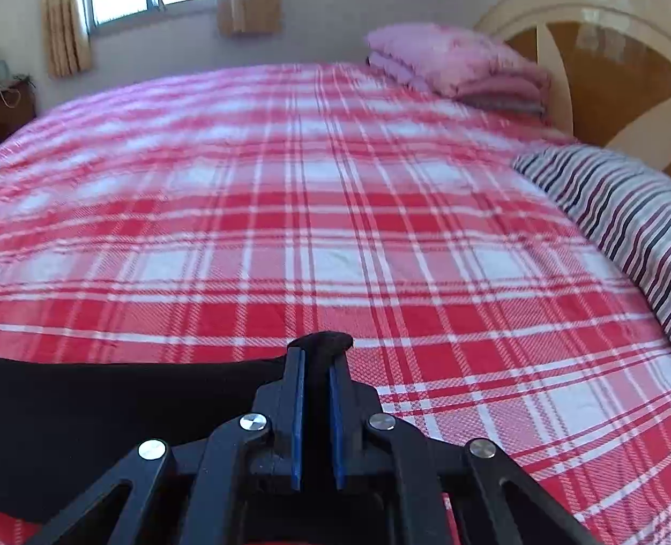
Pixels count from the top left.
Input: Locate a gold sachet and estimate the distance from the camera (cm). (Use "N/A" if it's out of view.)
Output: N/A
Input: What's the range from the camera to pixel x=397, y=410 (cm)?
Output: 20.7 cm
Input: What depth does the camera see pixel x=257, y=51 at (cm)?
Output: 158.5 cm
